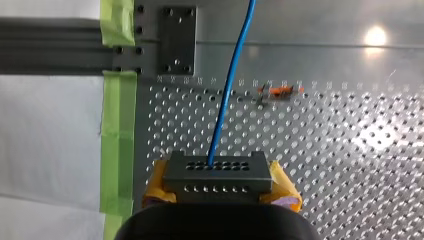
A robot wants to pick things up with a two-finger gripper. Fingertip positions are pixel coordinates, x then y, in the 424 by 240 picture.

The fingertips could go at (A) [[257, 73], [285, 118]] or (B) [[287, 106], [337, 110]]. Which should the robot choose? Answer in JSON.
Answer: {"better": "A", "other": "slips"}

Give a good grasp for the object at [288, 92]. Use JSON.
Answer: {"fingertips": [[275, 109], [276, 77]]}

